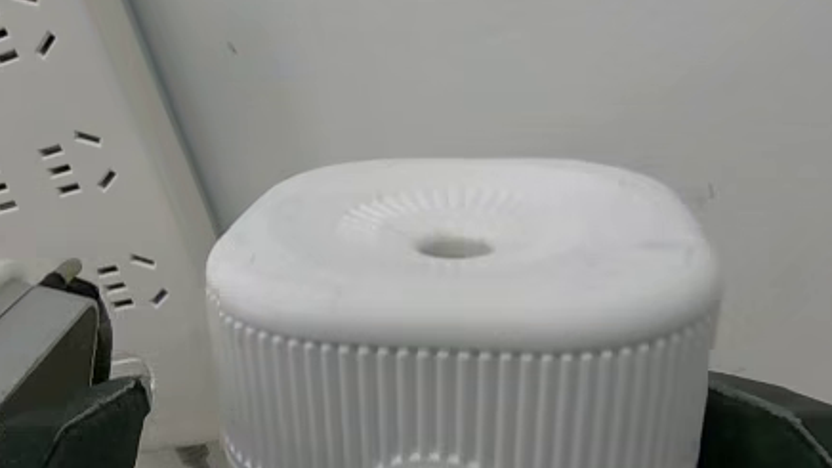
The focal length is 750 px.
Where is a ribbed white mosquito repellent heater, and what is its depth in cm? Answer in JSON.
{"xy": [458, 379], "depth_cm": 6.8}
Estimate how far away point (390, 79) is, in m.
0.219
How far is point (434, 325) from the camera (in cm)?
6.7
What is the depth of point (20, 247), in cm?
25.1
